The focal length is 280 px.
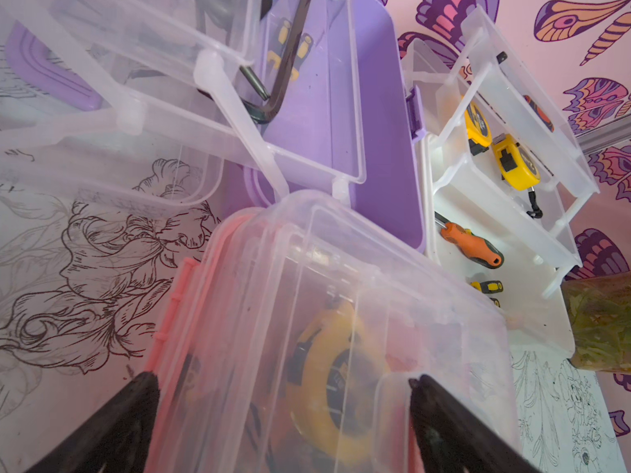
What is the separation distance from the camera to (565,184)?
1.212 ft

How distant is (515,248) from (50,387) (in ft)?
1.641

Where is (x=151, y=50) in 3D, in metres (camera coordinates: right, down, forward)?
(-0.053, -0.057, 0.084)

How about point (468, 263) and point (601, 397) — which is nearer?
point (468, 263)

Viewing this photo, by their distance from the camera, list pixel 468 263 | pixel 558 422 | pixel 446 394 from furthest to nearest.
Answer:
pixel 558 422, pixel 468 263, pixel 446 394

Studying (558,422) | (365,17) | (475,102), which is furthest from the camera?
(558,422)

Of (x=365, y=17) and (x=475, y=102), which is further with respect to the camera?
(x=475, y=102)

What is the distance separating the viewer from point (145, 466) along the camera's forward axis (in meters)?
0.075

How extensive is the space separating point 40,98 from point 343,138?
0.190 metres

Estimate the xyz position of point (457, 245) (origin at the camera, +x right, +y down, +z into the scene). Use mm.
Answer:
(194, 12, 408)

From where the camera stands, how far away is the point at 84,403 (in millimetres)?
133

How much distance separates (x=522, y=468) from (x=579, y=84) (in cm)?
68.8

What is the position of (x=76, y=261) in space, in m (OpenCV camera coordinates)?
(-0.139, 0.014, 0.145)

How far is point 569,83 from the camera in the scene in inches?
20.69

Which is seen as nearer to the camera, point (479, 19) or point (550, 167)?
point (479, 19)

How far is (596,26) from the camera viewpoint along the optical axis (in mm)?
436

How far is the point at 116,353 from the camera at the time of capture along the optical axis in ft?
0.481

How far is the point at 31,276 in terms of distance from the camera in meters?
0.132

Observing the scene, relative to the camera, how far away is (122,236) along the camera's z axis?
0.535ft

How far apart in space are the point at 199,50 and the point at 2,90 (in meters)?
0.162

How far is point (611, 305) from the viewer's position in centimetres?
49.2

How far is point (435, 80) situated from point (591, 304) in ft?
1.513

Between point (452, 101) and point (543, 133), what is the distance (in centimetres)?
10.4
